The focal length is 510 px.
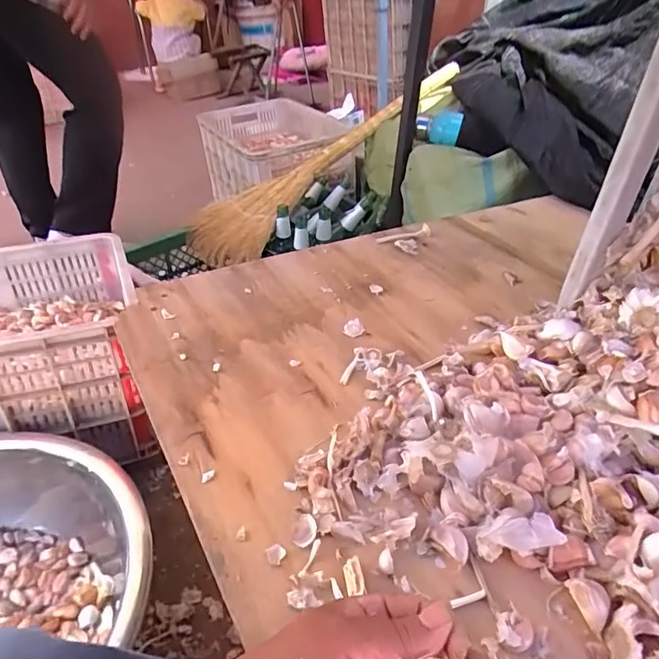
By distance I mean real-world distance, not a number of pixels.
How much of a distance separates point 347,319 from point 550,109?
2.201 feet

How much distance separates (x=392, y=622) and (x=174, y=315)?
0.414 metres

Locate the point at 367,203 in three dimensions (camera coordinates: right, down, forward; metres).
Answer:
(0.092, -0.307, 1.236)

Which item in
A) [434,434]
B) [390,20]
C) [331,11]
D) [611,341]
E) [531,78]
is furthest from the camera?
[331,11]

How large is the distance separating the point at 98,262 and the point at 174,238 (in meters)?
0.223

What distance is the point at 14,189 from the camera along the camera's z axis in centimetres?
135.0

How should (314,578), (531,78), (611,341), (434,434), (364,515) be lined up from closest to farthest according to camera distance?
(314,578) → (364,515) → (434,434) → (611,341) → (531,78)

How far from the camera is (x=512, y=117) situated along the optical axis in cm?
98.2

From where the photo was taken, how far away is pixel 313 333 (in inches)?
22.30

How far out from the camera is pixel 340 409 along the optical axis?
0.478 metres

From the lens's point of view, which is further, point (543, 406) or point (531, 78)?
point (531, 78)

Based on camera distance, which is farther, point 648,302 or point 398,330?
point 398,330

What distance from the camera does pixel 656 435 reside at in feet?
1.328

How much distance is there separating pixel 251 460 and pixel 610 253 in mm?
408

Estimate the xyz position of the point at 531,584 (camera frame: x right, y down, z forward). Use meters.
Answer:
(0.139, 0.176, 0.351)

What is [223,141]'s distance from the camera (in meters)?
1.532

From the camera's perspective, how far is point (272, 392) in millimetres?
490

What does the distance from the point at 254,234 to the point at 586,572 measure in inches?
37.67

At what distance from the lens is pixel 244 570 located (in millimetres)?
351

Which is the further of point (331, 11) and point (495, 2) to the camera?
point (331, 11)

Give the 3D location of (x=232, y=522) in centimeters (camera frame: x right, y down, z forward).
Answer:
(-7.2, 14.3, 37.8)

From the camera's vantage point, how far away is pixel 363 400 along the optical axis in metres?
0.485

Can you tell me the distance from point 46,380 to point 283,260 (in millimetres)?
407
